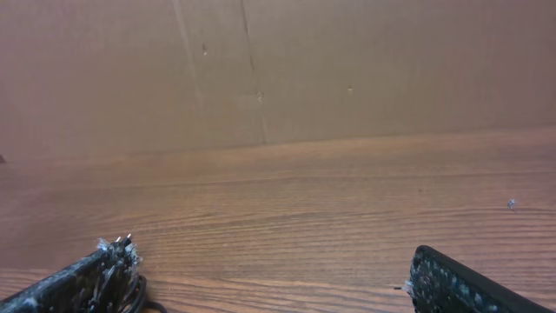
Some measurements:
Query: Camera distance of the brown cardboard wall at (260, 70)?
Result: approx. 23.3 in
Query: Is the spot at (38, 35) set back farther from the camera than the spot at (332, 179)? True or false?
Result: true
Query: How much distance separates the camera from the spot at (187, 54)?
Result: approx. 23.8 in
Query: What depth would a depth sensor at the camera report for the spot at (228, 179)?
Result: approx. 21.2 in
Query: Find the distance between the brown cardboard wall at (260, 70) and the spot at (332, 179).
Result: approx. 10.9 in
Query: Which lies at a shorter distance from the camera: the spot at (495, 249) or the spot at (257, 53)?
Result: the spot at (495, 249)
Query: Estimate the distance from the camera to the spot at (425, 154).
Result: approx. 19.8 in
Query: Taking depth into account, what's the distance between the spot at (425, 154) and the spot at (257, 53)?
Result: approx. 14.8 in
